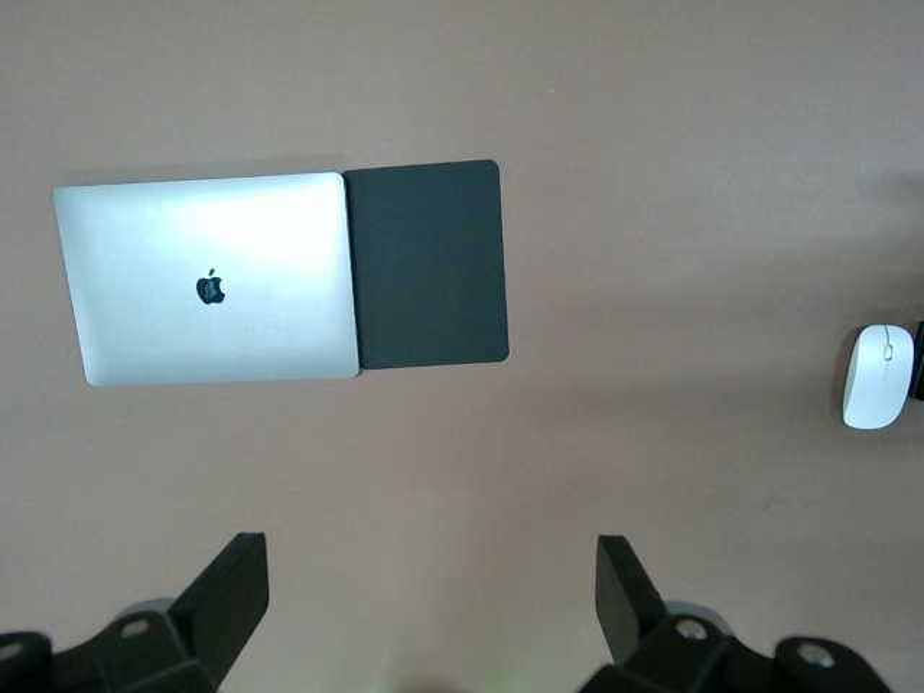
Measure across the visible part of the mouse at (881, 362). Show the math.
Real span ≈ 11.2 cm
Opposite edges: (868, 430), (889, 325)
Span in the image = √((889 − 868)² + (430 − 325)²) = 107 px
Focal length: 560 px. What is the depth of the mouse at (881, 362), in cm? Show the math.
Depth = focal length × real span ÷ span in the image = 560 × 11.2 ÷ 107 = 58.6 cm
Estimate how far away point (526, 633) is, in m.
0.667
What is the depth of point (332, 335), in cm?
59.5
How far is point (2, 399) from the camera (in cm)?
62.5
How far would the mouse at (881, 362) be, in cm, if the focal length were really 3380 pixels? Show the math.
Depth = focal length × real span ÷ span in the image = 3380 × 11.2 ÷ 107 = 353.8 cm
